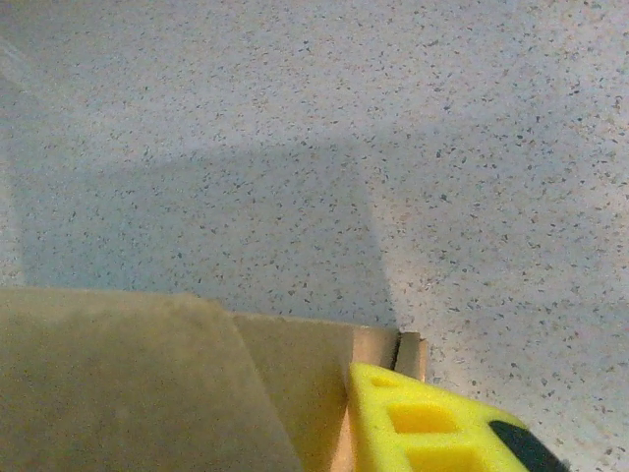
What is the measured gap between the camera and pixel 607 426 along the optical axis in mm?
168

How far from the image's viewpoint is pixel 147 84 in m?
0.383

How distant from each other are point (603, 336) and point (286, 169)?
21.2cm

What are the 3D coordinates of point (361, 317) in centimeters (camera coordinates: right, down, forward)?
(2.6, 4.5, 22.3)

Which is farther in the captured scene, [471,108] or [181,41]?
[181,41]

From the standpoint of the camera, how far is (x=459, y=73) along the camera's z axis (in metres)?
0.264

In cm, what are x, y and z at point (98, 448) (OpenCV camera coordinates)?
(-2.3, 2.2, 4.0)

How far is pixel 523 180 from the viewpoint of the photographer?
0.221m

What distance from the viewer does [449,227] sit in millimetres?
225

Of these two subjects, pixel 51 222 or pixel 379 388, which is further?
pixel 51 222

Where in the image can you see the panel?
[129, 384]

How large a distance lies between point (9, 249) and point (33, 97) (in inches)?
8.12

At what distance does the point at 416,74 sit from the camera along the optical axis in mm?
276

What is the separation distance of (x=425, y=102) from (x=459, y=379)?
0.179 metres

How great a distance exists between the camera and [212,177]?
11.96 inches

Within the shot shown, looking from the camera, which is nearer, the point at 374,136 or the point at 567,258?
the point at 567,258

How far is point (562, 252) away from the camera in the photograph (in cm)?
20.0

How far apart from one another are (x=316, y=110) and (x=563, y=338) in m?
0.219
